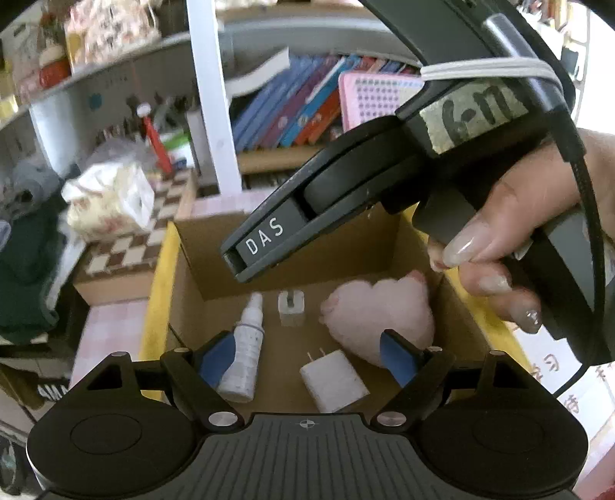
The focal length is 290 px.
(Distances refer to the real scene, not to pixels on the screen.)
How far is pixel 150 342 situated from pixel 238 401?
11.0 centimetres

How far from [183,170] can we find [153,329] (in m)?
0.41

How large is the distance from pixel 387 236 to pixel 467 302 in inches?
5.13

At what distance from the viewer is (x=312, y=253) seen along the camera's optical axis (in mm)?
300

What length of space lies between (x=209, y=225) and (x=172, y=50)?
593 millimetres

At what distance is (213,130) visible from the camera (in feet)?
1.36

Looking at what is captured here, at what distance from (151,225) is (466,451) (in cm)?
42.0

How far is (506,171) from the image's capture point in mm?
72

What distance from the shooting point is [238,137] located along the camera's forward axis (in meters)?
0.51

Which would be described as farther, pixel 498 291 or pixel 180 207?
pixel 180 207

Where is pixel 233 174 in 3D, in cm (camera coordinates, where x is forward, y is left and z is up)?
(48.4, 13.4, 16.2)

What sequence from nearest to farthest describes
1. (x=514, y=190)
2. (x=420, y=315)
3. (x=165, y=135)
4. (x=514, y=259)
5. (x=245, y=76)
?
(x=514, y=190) → (x=514, y=259) → (x=420, y=315) → (x=245, y=76) → (x=165, y=135)

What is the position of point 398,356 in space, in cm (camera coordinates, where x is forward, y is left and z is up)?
(11.4, -3.8, -3.8)

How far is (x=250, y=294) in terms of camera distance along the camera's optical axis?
1.069ft

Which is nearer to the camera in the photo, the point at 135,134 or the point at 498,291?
the point at 498,291

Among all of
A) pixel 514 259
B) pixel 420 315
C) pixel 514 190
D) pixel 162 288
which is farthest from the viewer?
pixel 420 315

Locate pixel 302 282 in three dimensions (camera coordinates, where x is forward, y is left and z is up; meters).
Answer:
(0.323, 0.007, -0.019)

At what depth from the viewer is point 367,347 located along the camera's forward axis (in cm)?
23.8

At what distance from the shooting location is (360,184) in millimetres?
73

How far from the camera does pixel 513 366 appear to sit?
72 mm

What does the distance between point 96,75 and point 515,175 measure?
88.1 centimetres

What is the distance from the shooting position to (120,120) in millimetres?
567

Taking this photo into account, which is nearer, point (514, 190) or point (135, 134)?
point (514, 190)
